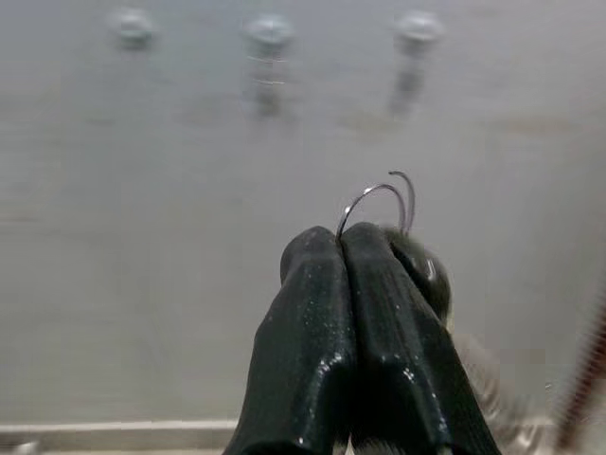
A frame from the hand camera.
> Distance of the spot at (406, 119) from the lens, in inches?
Approx. 26.0 in.
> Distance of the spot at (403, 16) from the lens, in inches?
Approx. 23.7 in.
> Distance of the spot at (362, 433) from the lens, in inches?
Approx. 2.4 in.
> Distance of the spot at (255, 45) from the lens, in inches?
Approx. 24.3 in.
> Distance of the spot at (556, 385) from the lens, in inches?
Approx. 35.8 in.
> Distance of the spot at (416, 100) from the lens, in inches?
Approx. 25.6 in.
